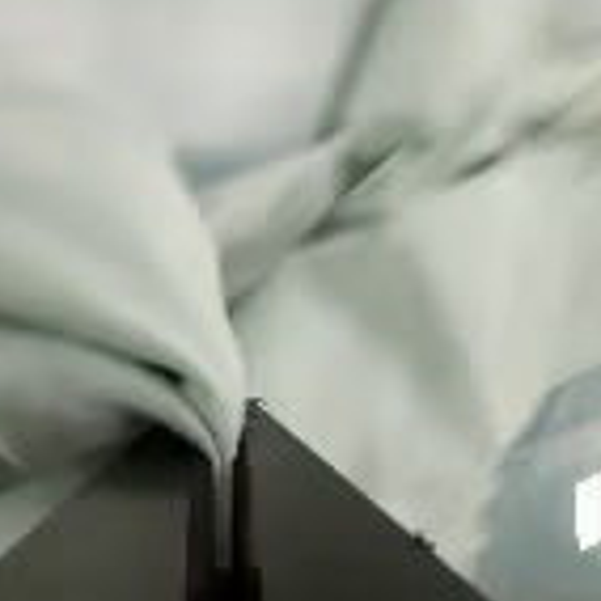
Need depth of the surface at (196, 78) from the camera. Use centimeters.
31.7
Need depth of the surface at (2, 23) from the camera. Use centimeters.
26.4
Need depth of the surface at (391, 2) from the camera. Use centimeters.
37.8
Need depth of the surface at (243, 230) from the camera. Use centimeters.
33.5
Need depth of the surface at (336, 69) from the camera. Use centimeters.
36.4
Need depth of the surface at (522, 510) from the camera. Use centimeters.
49.4
